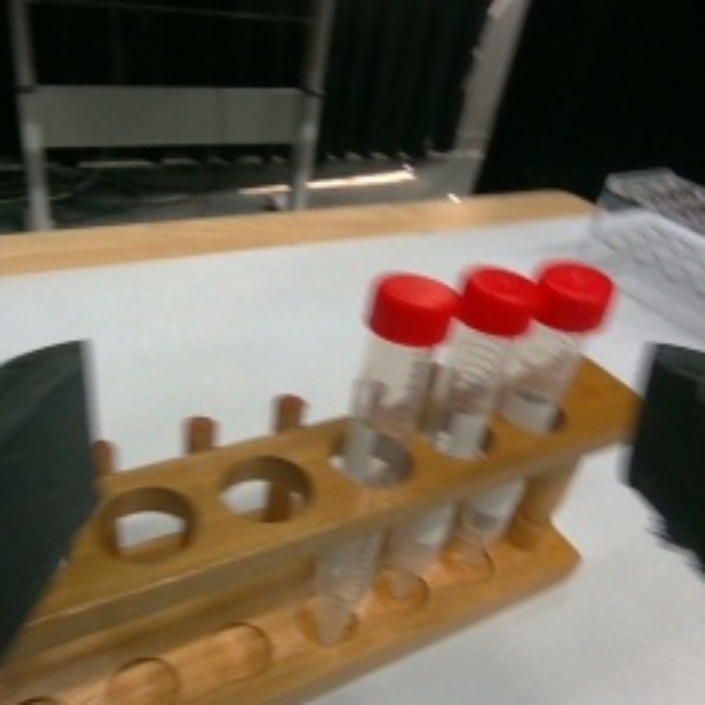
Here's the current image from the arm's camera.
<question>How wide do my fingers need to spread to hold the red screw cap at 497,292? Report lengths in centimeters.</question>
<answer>I'd say 1.8 cm.</answer>
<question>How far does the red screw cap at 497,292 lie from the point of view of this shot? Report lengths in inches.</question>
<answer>Approximately 6.2 in.</answer>
